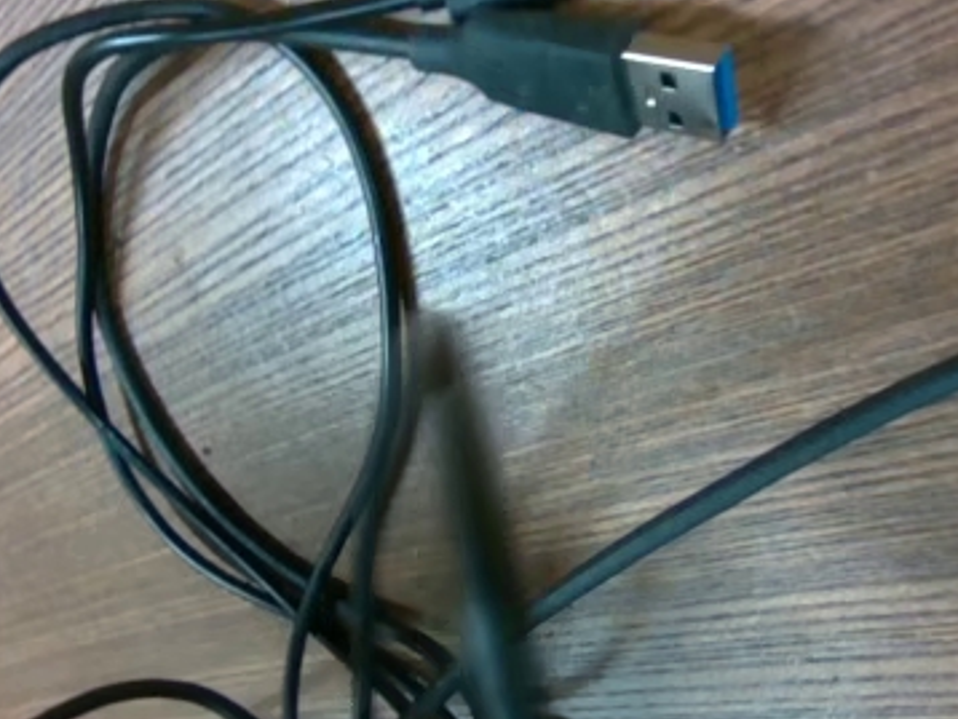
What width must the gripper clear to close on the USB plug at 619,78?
13 millimetres wide.

